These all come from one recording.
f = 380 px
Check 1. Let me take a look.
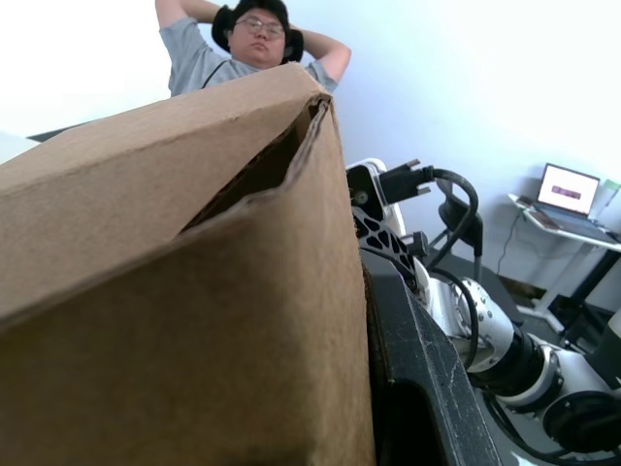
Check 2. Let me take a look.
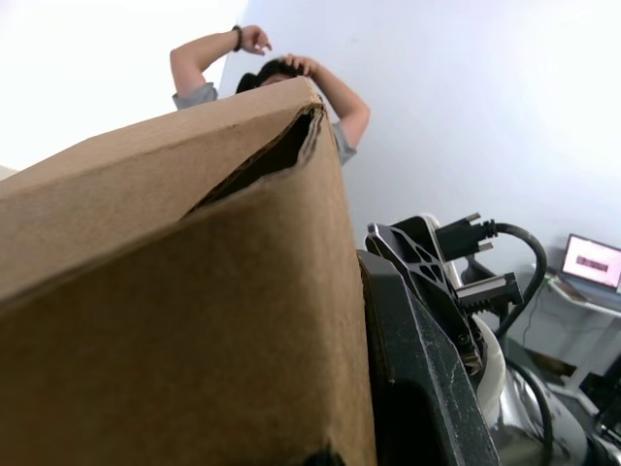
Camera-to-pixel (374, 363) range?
approximately 6.3 cm
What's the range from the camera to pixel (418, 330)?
approximately 6.4 cm
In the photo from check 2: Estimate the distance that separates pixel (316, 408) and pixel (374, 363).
approximately 1.5 cm
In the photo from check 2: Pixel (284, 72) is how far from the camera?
approximately 97.2 cm
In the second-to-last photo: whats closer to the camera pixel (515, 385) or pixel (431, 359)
pixel (431, 359)
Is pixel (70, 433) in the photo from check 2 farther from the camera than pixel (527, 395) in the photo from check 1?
no
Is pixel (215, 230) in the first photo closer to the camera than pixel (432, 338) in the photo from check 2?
yes
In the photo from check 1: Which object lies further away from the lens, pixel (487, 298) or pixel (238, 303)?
pixel (487, 298)
